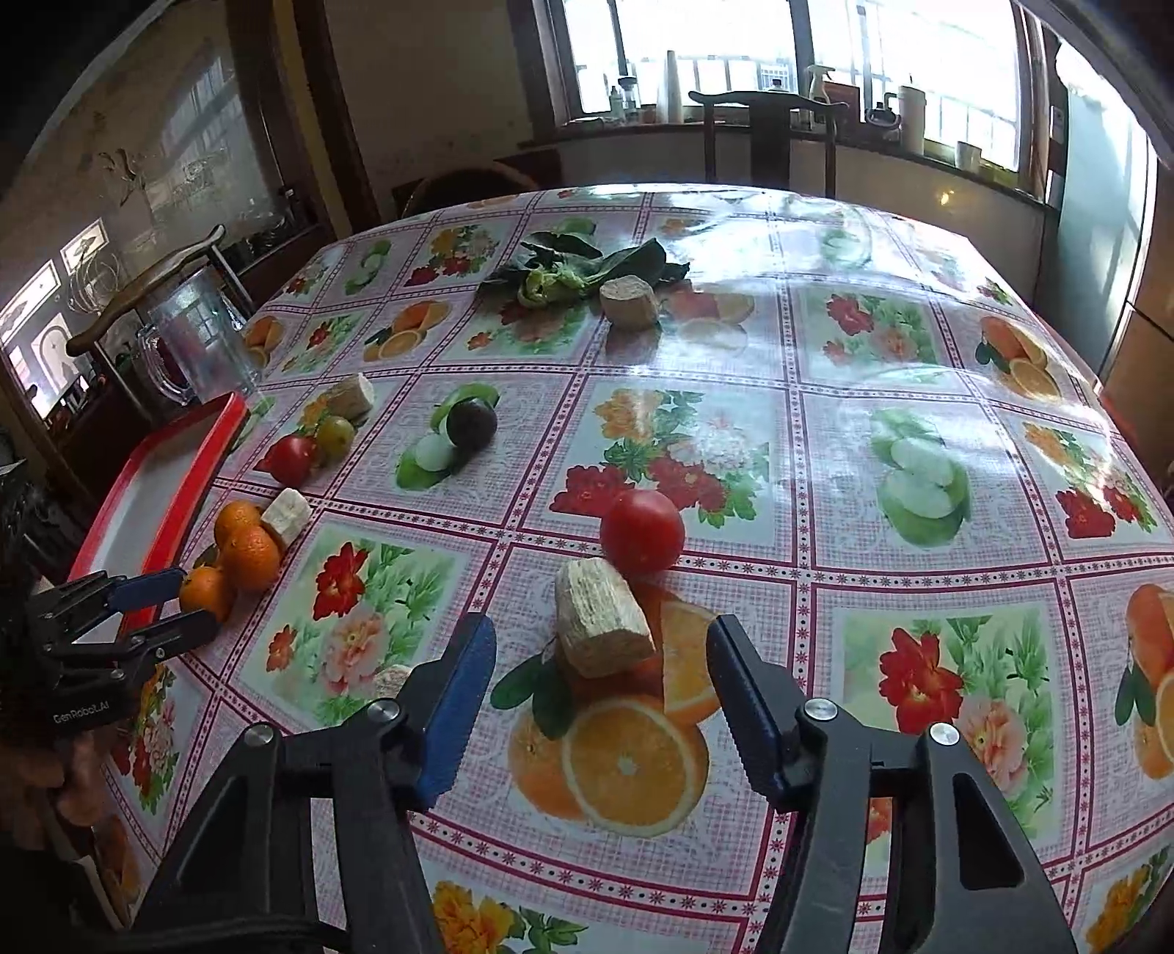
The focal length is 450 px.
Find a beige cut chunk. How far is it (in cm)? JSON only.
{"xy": [605, 637], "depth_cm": 13.1}
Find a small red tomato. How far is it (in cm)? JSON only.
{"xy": [642, 531], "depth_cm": 15.3}
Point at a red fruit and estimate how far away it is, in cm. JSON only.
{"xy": [287, 461], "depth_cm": 22.9}
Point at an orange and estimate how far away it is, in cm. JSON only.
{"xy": [633, 770], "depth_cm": 12.3}
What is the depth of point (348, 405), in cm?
26.5
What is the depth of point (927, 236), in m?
0.277
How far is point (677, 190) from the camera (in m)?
0.367
